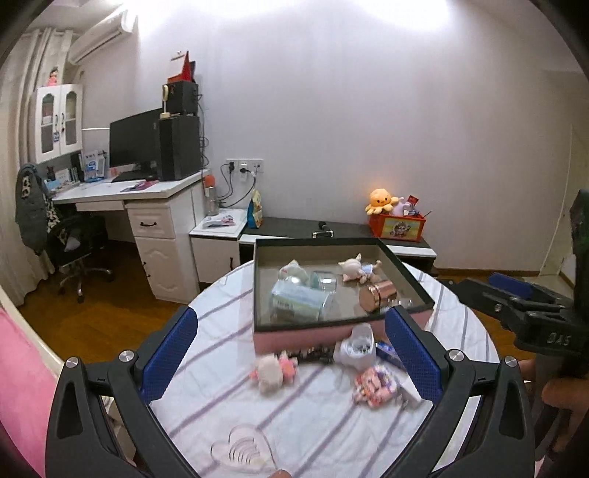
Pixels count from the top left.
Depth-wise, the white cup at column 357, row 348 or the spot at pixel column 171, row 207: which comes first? white cup at column 357, row 348
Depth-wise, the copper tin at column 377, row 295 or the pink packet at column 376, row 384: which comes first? pink packet
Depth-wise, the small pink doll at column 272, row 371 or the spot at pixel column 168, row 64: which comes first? small pink doll at column 272, row 371
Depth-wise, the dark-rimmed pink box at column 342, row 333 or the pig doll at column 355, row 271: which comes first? dark-rimmed pink box
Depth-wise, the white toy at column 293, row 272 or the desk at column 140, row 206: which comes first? white toy
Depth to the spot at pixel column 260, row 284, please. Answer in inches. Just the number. 16.7
